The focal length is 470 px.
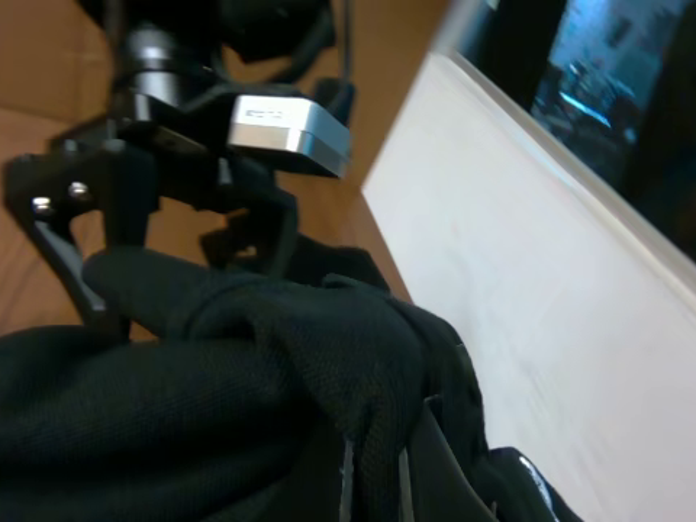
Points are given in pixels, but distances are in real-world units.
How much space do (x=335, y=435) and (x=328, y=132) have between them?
0.526 feet

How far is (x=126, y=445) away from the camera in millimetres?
105

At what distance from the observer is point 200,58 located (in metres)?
0.262

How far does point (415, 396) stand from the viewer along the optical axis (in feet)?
0.314

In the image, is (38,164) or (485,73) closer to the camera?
(38,164)

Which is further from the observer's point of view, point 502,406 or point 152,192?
point 502,406

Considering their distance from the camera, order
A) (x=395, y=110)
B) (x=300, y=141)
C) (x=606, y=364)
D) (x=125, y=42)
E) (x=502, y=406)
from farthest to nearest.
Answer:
(x=395, y=110) → (x=502, y=406) → (x=606, y=364) → (x=125, y=42) → (x=300, y=141)

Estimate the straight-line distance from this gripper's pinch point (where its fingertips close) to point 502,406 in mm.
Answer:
627

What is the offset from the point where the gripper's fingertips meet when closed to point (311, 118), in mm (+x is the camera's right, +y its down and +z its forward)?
(-22, -95, 107)

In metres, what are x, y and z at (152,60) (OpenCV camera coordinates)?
(-0.098, -0.102, 0.244)

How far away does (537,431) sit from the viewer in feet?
1.970

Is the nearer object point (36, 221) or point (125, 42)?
point (36, 221)

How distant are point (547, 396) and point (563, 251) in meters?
0.190

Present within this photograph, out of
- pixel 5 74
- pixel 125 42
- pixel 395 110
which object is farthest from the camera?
pixel 395 110

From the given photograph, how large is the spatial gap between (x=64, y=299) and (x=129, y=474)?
1.927ft

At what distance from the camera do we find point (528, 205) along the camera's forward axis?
666 millimetres

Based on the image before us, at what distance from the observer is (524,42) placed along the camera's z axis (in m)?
0.787

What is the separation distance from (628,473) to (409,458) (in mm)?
547

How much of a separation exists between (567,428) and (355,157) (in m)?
0.730

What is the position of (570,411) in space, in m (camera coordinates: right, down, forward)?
(0.274, 0.185, 0.560)

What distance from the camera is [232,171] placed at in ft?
0.829

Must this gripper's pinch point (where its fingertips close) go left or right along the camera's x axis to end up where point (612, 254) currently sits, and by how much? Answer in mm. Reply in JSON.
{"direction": "right", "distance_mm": 309}

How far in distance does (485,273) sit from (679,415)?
1.091ft

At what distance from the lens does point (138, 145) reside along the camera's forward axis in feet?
0.698

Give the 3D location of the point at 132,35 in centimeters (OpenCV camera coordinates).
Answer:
(-11.0, -11.6, 24.7)

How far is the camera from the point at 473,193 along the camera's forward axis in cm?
78.0

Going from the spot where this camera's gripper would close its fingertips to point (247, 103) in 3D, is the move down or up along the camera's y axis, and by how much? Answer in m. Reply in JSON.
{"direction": "up", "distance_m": 0.105}
